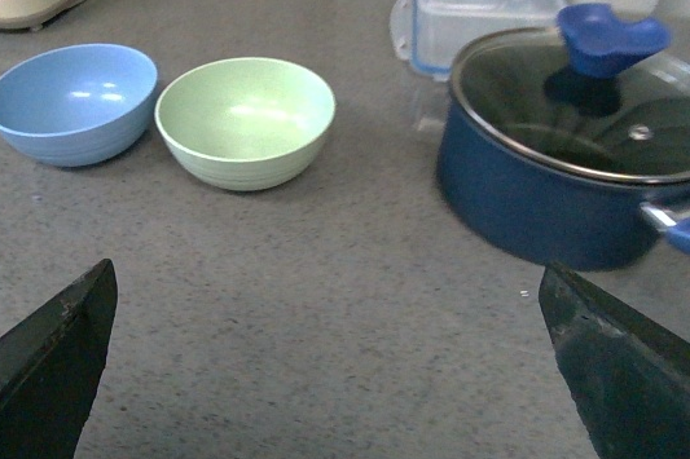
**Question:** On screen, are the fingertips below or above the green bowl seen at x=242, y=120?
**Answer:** The fingertips appear below the green bowl seen at x=242, y=120 in the image.

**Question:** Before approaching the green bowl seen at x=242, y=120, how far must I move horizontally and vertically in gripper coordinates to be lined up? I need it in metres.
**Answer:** Go 0.037 metres left and 0.121 metres down.

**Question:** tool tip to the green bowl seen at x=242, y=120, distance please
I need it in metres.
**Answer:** Estimated at 0.341 metres.

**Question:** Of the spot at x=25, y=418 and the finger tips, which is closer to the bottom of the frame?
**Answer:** The spot at x=25, y=418 is nearer the bottom of the frame than the finger tips.

